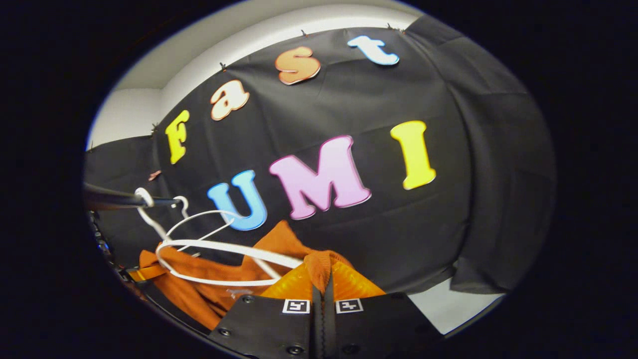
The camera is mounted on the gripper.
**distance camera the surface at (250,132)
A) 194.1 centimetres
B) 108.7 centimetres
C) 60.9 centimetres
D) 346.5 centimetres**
C)

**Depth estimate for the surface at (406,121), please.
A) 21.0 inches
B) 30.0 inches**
A)

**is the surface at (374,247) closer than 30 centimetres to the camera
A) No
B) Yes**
A)

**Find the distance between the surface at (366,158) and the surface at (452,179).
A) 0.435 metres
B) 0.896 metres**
A)

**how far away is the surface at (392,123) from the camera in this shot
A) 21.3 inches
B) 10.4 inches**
A)

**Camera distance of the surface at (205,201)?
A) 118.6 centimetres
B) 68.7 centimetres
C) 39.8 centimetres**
B)

